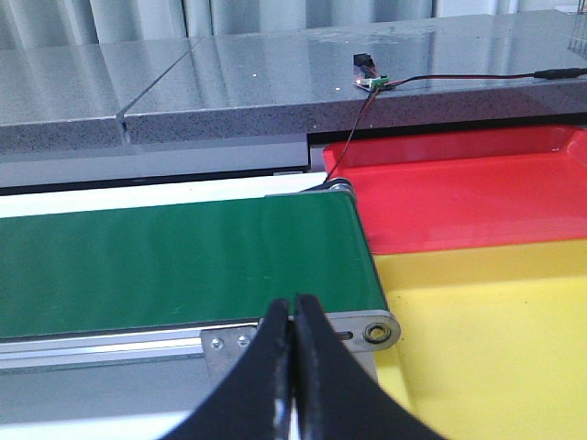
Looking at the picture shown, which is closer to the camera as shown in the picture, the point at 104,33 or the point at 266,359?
the point at 266,359

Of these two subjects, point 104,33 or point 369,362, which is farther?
point 104,33

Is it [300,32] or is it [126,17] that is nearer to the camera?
[300,32]

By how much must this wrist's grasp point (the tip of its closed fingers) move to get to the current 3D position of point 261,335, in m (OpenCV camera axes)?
(-0.009, -0.006, -0.024)

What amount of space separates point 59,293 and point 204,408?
269 millimetres

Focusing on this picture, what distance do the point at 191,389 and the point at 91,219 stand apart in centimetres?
16.7

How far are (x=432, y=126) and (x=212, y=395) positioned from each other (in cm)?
55.7

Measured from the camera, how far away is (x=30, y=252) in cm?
34.3

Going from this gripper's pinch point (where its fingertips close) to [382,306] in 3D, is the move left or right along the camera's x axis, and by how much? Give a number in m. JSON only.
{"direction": "right", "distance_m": 0.050}

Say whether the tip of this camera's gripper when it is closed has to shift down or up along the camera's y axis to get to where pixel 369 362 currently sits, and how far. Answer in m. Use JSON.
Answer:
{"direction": "down", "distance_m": 0.064}

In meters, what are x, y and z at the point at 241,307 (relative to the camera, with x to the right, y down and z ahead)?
(-0.029, 0.059, 0.272)

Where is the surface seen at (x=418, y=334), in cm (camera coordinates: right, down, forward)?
(9.4, 9.1, 33.1)

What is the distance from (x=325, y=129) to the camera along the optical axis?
1.821 ft

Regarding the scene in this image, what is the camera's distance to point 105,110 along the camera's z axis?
0.567 meters

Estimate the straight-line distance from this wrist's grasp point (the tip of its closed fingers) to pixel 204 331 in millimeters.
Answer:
160

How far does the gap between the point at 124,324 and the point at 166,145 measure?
13.47 inches

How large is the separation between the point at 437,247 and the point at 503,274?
0.188 ft

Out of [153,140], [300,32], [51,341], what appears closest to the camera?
[51,341]

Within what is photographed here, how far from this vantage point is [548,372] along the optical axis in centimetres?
29.4

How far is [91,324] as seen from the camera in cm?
27.0

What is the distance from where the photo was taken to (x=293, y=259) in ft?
1.017

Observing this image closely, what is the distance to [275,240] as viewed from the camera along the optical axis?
0.333m

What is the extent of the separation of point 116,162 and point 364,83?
335mm

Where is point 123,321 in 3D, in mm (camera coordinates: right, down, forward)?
(-99, 67, 270)

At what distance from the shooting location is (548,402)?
0.902 feet

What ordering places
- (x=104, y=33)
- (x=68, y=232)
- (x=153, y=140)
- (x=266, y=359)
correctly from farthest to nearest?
(x=104, y=33)
(x=153, y=140)
(x=68, y=232)
(x=266, y=359)

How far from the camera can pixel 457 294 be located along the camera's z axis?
0.362 meters
